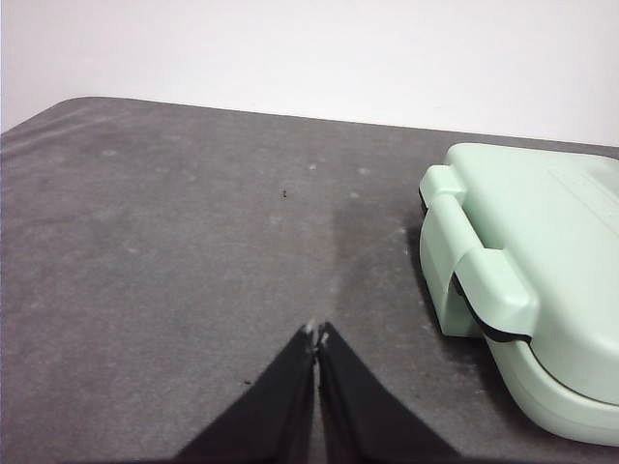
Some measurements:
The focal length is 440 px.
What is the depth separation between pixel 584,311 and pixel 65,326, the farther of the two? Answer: 7.5 cm
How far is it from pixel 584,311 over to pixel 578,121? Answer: 62.0 cm
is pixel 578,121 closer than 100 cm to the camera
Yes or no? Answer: yes
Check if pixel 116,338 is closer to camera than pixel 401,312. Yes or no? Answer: yes
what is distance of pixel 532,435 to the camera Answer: 24.5 cm
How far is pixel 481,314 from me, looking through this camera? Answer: 23.3 cm
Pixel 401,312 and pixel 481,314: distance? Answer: 9.2 cm
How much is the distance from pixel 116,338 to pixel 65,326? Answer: 3.5 cm
